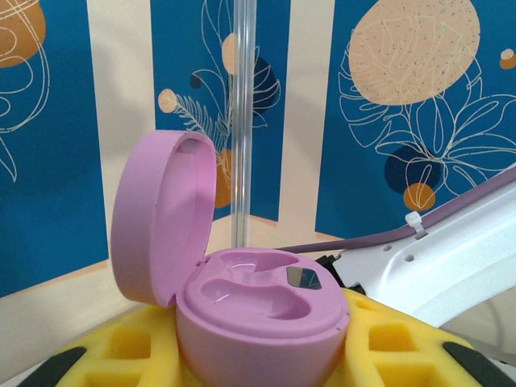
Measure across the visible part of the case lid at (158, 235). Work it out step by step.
Physical size ≈ 3.5 cm
Edges: (148, 303), (176, 131)
Size in pixels = √((176 − 148)² + (303 − 131)²) = 174 px
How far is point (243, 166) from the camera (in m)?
0.89
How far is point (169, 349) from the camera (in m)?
0.06
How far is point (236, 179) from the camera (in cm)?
90.5
